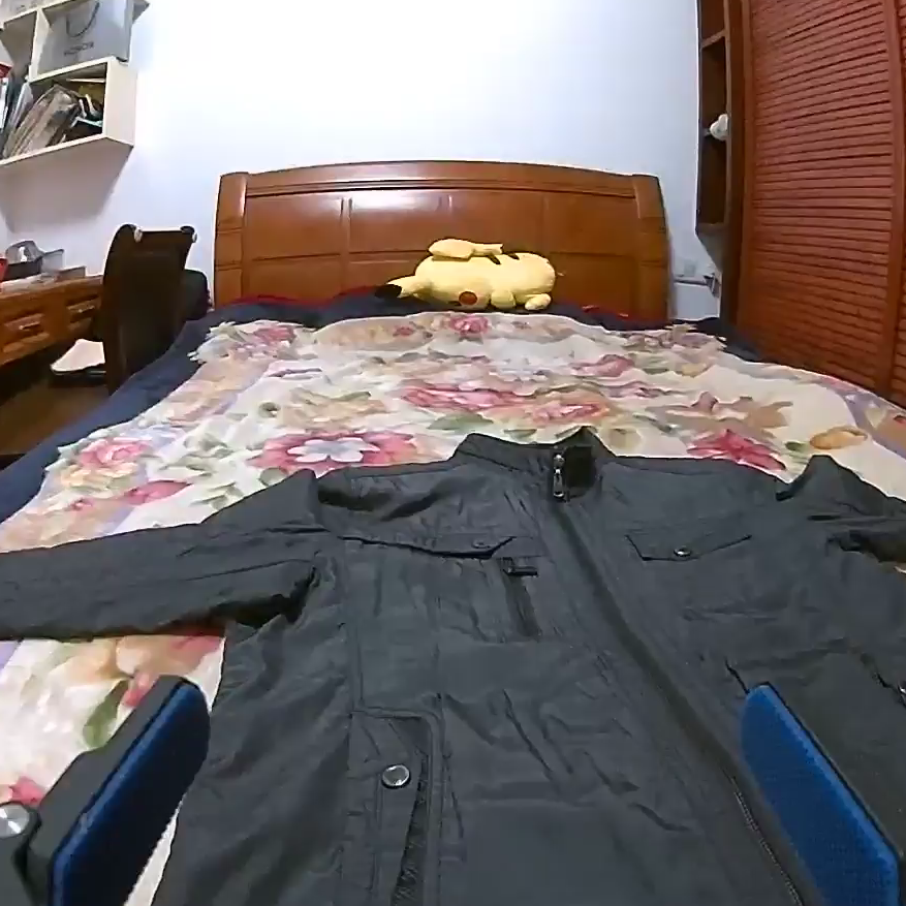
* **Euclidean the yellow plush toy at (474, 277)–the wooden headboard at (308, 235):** 2 ft
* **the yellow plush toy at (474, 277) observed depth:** 6 ft
